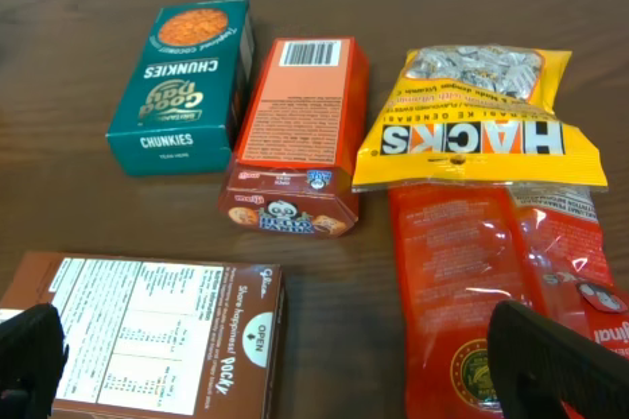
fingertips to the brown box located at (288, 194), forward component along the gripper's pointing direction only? 136 mm
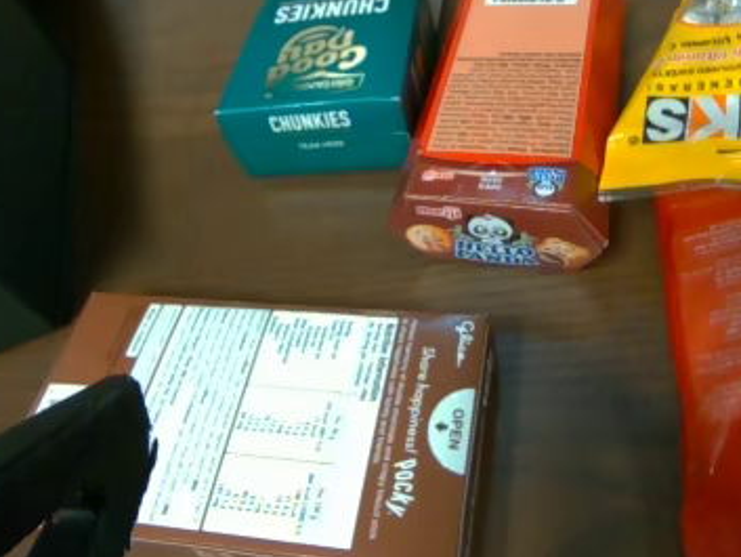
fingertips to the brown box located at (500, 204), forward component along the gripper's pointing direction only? 136 mm
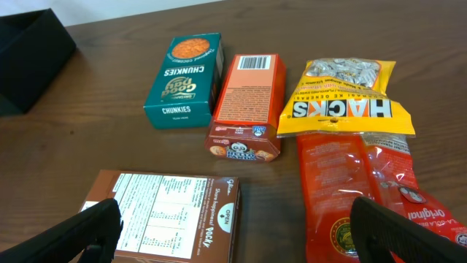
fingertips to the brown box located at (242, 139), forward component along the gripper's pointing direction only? 136 mm
